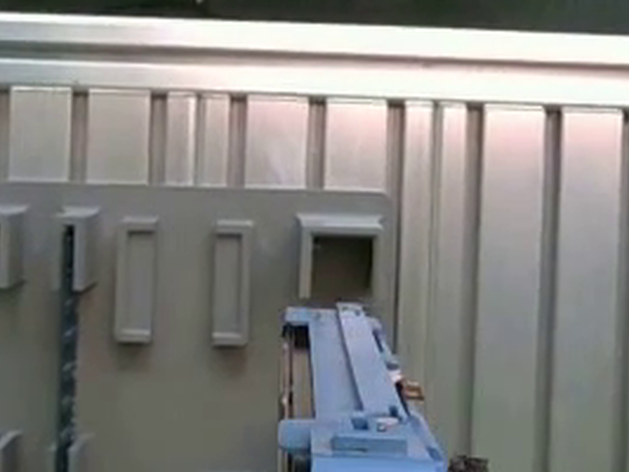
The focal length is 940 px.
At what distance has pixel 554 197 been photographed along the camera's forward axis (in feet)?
1.569

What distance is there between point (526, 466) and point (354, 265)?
13.6 centimetres

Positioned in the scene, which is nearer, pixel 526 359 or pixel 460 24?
pixel 526 359

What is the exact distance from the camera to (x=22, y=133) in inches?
18.10

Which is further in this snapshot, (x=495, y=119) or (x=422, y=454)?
(x=495, y=119)

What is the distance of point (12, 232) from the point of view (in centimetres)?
44.1

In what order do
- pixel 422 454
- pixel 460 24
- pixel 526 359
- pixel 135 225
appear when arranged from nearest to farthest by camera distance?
pixel 422 454
pixel 135 225
pixel 526 359
pixel 460 24

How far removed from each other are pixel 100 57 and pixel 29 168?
6.6 centimetres

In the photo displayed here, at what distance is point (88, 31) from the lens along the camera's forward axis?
457 millimetres

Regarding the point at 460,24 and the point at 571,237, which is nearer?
the point at 571,237

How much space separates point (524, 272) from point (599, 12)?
0.901 m

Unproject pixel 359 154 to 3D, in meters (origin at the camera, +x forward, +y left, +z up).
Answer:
(0.468, -0.022, 0.041)

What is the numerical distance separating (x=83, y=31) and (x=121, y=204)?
88 mm

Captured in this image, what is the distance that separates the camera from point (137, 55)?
46.2 cm

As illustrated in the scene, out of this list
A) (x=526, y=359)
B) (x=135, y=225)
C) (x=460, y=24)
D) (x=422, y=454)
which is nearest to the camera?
(x=422, y=454)

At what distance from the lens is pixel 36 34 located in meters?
0.455

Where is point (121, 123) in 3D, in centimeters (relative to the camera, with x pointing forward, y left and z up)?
(46.1, 9.6, 5.6)

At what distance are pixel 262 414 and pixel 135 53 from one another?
0.190 metres

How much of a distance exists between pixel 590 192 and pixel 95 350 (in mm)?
259

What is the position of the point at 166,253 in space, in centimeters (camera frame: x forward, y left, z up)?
(45.8, 7.2, -0.8)

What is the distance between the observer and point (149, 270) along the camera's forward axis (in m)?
0.455

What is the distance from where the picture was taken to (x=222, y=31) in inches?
18.08

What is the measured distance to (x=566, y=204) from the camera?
0.475 metres
